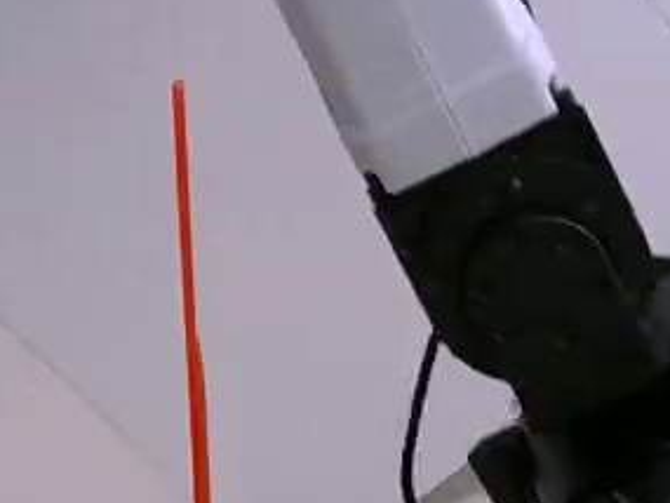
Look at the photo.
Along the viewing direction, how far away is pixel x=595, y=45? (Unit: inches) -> 31.5 inches.
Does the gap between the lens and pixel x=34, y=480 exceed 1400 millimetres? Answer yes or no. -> No.
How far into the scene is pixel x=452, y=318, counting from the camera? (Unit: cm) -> 25.2 centimetres.
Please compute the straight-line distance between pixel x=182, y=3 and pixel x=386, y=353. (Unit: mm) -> 365 millimetres.
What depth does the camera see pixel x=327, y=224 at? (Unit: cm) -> 83.0 centimetres.
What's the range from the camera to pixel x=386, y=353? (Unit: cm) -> 87.6 centimetres.
